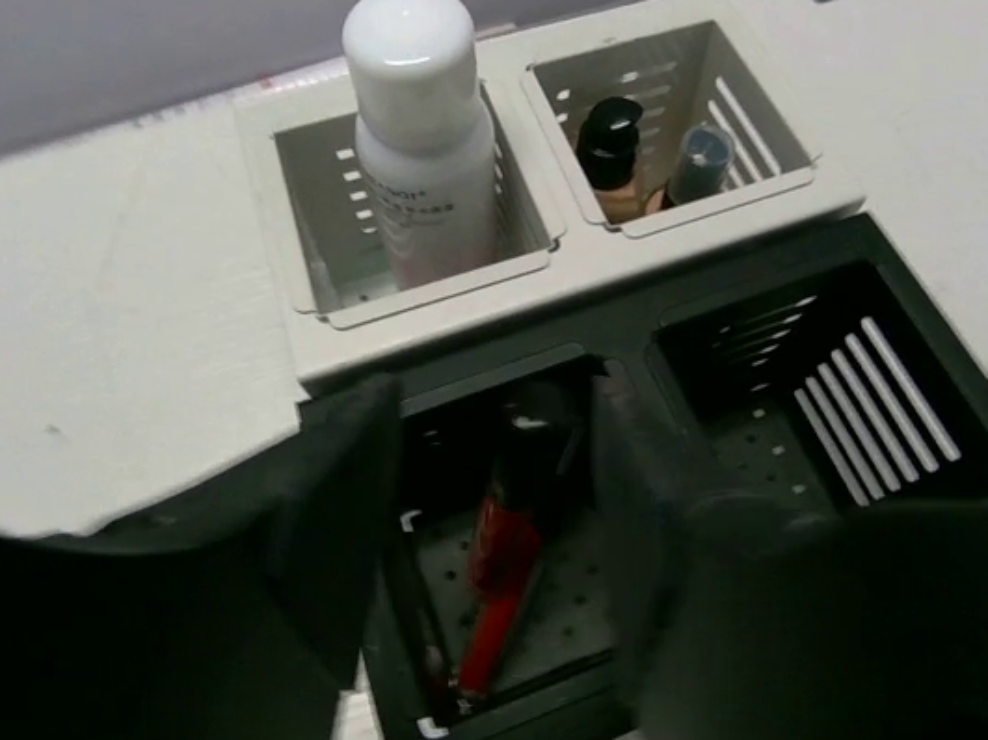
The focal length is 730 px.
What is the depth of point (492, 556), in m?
0.236
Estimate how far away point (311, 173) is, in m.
0.261
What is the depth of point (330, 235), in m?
0.290
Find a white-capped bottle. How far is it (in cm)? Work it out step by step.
Pixel: (425, 125)
Edges: (355, 146), (490, 119)
Apparent span = sqrt((490 - 355)^2 + (146 - 119)^2) = 138 px
Real span ≈ 4.2 cm
Distance = focal length * real span / apparent span = 730 * 4.2 / 138 = 22.2 cm
